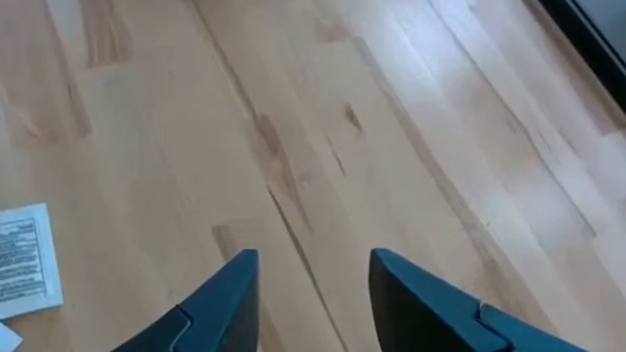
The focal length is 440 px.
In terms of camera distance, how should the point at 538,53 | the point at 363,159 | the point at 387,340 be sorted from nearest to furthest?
1. the point at 387,340
2. the point at 363,159
3. the point at 538,53

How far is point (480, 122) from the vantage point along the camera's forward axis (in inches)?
14.43

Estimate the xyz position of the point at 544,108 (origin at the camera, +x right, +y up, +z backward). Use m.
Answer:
(0.200, 0.058, -0.398)

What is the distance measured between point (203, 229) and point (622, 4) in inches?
107.64

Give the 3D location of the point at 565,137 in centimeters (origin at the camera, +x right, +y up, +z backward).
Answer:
(21.5, 3.2, -39.1)

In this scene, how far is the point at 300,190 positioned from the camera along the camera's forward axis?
0.28 meters

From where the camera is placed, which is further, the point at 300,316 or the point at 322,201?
the point at 322,201

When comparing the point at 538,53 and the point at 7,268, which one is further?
the point at 538,53

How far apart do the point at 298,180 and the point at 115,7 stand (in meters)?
0.18

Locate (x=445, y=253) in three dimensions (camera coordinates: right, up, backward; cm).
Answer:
(8.8, -5.2, -29.9)

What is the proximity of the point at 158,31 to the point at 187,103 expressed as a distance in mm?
62

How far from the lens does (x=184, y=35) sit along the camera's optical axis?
0.31m

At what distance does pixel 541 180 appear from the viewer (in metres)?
0.36

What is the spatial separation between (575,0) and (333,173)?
33.5cm

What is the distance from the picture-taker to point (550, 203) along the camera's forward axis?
351 millimetres

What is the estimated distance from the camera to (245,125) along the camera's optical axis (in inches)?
11.58

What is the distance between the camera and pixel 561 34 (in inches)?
18.03

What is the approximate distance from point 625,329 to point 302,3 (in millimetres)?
340

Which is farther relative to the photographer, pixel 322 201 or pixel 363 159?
pixel 363 159

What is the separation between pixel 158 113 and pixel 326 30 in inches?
6.09

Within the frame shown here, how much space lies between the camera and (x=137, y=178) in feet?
0.83

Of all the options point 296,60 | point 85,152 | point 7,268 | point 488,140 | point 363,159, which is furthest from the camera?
point 488,140

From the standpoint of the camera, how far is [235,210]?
0.26 m
